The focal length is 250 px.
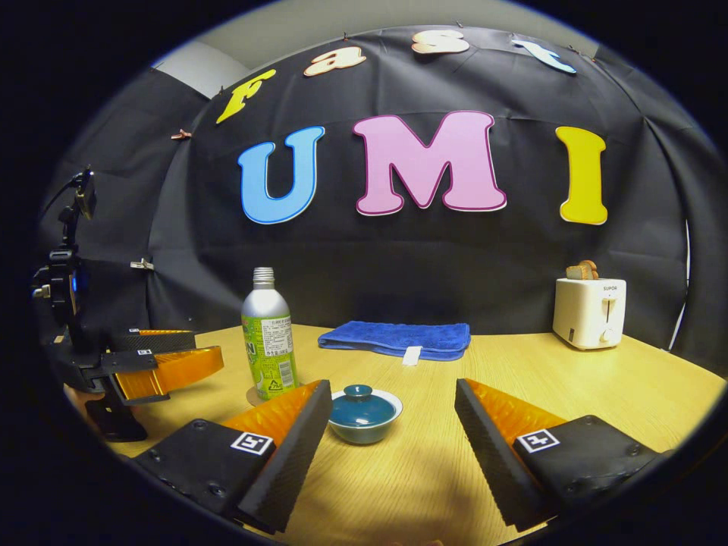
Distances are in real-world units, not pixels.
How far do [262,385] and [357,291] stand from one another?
0.437m

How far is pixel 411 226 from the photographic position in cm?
58.8

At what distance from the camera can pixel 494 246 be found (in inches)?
20.75

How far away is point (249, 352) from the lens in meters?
0.271

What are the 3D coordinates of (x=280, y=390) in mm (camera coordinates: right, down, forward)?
(-113, 170, 267)

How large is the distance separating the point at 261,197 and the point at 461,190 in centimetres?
58.9

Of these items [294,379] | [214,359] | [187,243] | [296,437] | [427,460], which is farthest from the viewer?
[187,243]

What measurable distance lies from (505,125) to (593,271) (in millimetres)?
460

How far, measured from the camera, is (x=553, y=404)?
0.191 metres

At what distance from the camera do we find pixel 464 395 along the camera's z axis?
4.41 inches

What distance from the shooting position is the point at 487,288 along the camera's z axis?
0.554m

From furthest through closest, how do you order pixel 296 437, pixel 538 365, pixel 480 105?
1. pixel 480 105
2. pixel 538 365
3. pixel 296 437

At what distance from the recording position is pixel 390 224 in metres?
0.605

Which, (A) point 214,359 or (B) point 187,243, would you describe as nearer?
(A) point 214,359

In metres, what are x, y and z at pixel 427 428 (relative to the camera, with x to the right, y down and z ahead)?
(0.067, 0.201, 0.217)

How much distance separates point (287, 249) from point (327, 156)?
333 millimetres

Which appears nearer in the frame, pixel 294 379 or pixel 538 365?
pixel 294 379

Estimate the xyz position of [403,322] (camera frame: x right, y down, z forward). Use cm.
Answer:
(10.9, 15.6, 65.0)

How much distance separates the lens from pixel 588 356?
11.25 inches

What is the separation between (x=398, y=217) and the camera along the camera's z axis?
0.594 meters

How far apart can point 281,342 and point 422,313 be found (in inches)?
17.18

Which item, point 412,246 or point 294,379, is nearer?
point 294,379

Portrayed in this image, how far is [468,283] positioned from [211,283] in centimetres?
89.4
